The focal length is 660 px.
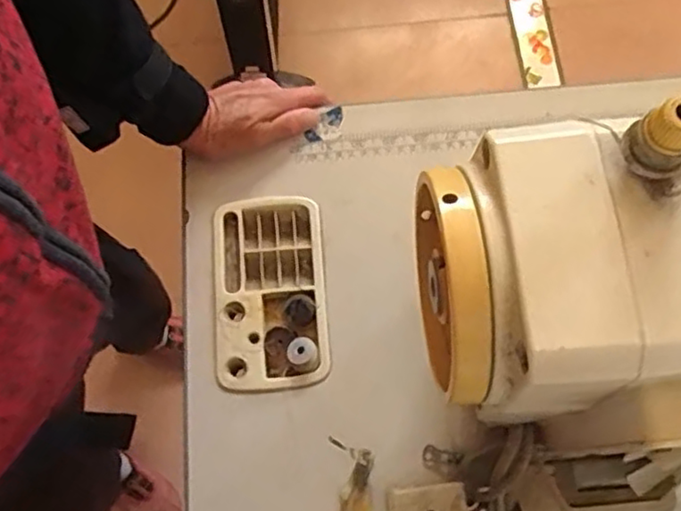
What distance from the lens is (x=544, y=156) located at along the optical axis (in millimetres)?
275

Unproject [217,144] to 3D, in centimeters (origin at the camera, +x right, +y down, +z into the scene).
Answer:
(-9.5, -8.6, 50.6)

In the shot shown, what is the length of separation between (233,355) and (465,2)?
1301 millimetres

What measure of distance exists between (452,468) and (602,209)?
24.9 centimetres

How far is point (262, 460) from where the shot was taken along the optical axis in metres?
0.463

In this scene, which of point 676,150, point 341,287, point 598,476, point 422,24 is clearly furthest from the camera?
point 422,24

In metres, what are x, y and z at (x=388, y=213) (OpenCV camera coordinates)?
(0.039, -0.033, 0.529)

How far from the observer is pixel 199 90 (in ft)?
1.672

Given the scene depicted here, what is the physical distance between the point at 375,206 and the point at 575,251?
27.7cm

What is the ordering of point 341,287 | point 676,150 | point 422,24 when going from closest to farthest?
point 676,150 < point 341,287 < point 422,24

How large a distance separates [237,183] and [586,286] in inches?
12.93

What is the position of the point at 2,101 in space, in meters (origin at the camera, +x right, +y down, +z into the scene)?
(-0.140, -0.064, 0.271)

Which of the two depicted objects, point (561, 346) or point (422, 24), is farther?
point (422, 24)

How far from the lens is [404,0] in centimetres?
156.6

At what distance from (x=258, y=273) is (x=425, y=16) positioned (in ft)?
3.996

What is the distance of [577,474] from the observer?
17.78 inches

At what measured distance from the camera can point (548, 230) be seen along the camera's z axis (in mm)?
266

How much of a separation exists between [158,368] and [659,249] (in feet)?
3.614

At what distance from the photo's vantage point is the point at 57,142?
1.080 feet

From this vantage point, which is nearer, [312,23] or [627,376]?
[627,376]

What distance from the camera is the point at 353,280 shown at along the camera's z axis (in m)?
0.512

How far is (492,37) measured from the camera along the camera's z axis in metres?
1.504
